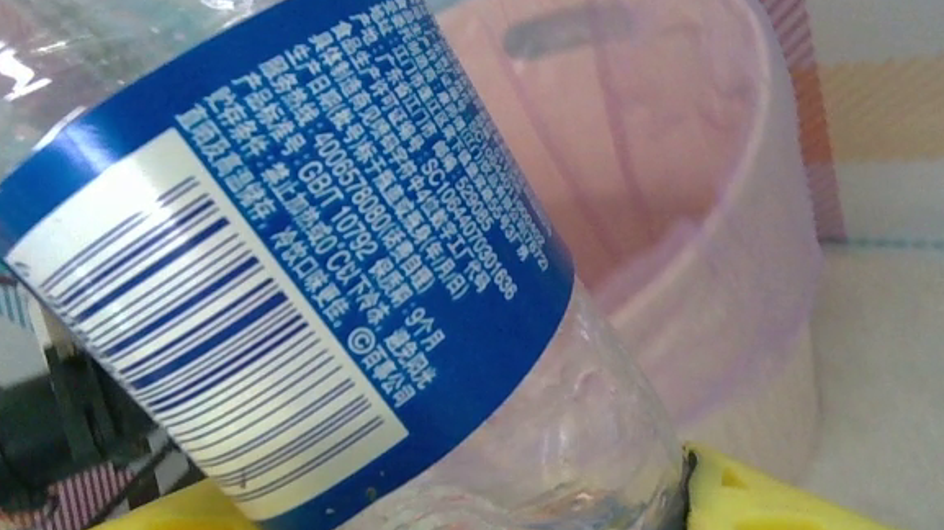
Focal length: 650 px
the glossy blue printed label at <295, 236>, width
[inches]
Close to 1.8 in.

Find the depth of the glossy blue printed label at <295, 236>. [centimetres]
I'd estimate 5.6 cm.

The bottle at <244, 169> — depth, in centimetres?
Roughly 5.5 cm from the viewpoint.

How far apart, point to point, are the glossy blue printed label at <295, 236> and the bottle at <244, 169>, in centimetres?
0.7 cm or so.

